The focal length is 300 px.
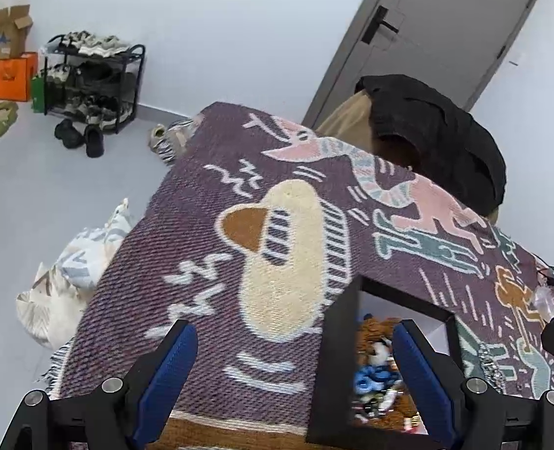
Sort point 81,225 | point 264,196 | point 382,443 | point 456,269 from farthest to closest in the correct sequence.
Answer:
point 81,225, point 456,269, point 264,196, point 382,443

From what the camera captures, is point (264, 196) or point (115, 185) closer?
point (264, 196)

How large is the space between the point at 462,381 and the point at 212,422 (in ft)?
0.494

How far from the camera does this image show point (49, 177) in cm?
115.4

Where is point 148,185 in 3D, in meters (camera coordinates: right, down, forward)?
(-0.620, -0.194, 1.361)

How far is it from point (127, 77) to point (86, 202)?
77.9 centimetres

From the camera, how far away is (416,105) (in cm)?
62.9

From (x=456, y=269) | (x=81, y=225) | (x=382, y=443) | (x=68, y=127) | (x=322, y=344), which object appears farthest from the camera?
(x=68, y=127)

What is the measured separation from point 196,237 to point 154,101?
173.1 cm

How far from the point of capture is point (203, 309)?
0.711 ft

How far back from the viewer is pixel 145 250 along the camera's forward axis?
0.718 feet

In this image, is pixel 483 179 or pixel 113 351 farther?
pixel 483 179

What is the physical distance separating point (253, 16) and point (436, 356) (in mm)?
1682

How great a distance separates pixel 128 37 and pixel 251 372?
73.78 inches

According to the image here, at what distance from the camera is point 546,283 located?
504mm

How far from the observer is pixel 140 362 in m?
0.082

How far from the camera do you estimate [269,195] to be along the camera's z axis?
346 mm

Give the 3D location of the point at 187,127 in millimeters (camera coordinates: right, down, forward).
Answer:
(-130, -141, 410)

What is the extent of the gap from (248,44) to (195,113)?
53.0cm

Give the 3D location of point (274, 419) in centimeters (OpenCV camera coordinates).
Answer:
(-0.3, 12.8, 17.0)

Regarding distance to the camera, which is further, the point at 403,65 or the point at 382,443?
the point at 403,65

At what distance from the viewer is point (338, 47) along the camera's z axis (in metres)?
1.399

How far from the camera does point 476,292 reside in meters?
0.364
